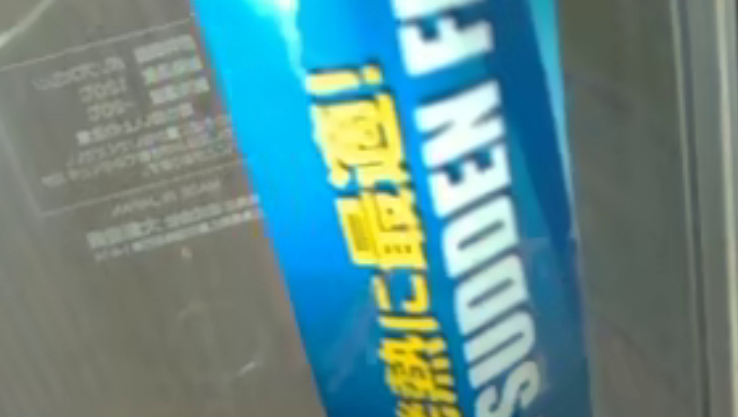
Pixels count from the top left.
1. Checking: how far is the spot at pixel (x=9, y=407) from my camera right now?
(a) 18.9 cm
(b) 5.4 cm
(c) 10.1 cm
a
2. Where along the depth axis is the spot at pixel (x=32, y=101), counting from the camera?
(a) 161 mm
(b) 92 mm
a
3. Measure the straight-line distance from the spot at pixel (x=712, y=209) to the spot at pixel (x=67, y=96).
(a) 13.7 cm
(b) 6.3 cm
a
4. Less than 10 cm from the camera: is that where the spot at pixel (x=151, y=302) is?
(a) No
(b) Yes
a
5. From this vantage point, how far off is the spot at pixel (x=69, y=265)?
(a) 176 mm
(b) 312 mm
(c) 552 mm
a
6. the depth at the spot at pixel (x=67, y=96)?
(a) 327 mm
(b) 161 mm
b
